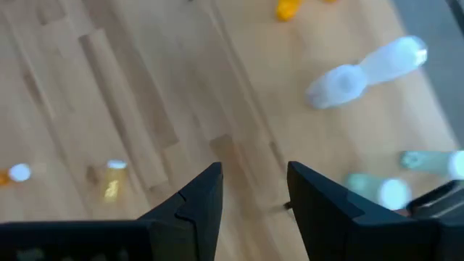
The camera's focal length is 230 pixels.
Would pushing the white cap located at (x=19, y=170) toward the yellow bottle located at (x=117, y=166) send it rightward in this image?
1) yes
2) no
1) yes
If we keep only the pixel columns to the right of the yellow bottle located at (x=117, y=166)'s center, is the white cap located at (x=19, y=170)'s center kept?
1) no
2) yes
1) no
